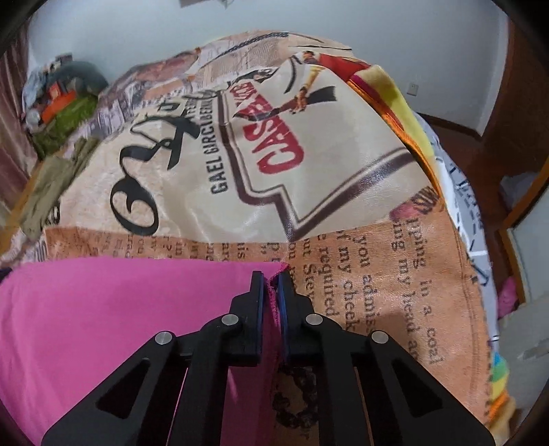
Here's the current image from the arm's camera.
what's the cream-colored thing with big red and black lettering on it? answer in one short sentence it's a piece of printed fabric.
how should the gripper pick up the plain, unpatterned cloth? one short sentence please pinch a small fold of it and lift slowly so it doesn't drag the fabric underneath.
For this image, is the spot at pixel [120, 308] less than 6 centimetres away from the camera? no
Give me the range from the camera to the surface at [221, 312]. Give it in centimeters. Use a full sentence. In this image, the depth of the surface at [221, 312] is roughly 9.3 centimetres.
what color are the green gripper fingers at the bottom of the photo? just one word black
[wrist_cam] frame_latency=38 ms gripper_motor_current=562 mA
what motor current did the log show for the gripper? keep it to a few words 562 mA
